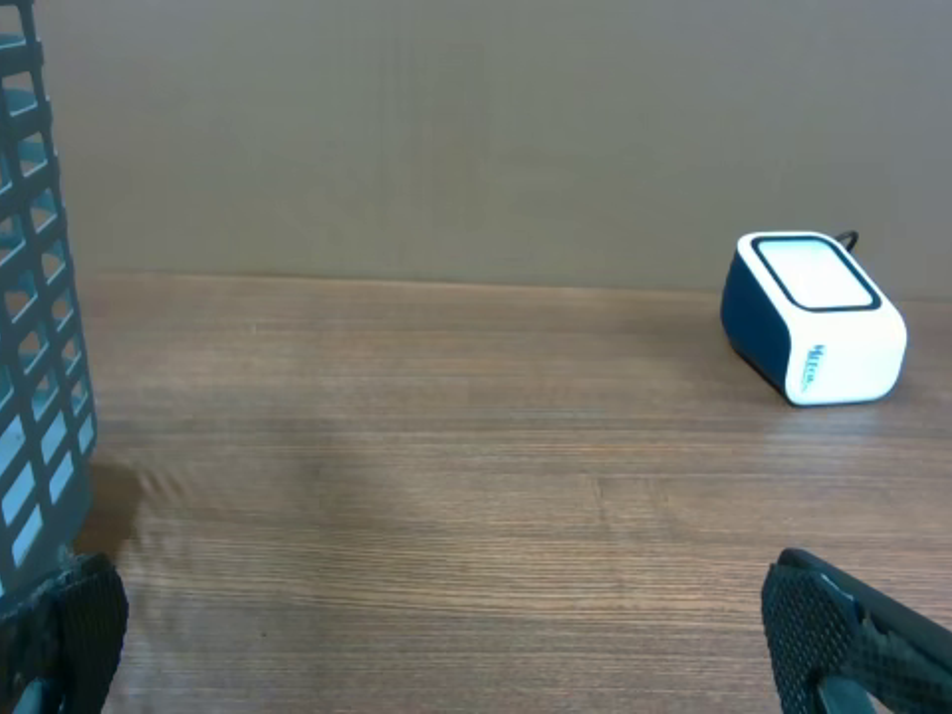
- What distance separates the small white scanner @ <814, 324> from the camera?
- 43.3 cm
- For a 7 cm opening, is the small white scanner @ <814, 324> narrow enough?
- nope
